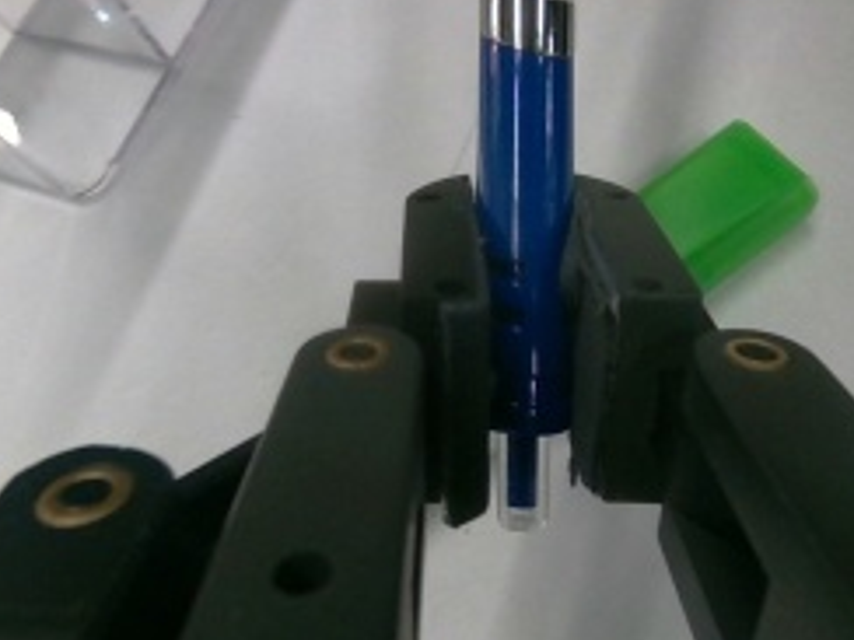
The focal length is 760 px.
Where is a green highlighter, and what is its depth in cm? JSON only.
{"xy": [733, 197], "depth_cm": 14.3}
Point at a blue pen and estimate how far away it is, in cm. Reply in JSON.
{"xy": [516, 26], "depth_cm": 8.8}
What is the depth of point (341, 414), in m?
0.070
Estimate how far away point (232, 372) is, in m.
0.165
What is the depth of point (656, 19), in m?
0.179
